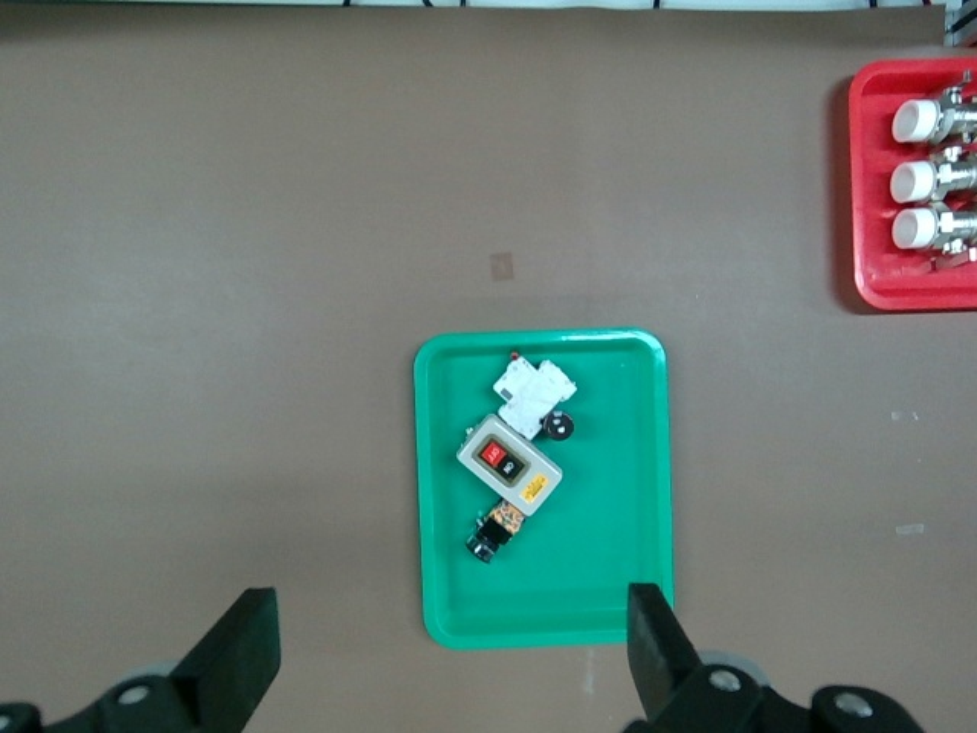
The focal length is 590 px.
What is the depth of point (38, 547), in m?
0.638
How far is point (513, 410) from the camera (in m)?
0.606
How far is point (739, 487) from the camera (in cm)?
64.9
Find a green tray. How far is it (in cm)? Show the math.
Location: (611, 579)
Edges: (539, 330), (550, 644)
Size in the image = sqrt((550 - 539)^2 + (644 - 330)^2) = 314 px
Physical size: about 33.1 cm
Depth = focal length * physical size / size in the image = 590 * 33.1 / 314 = 62.2 cm
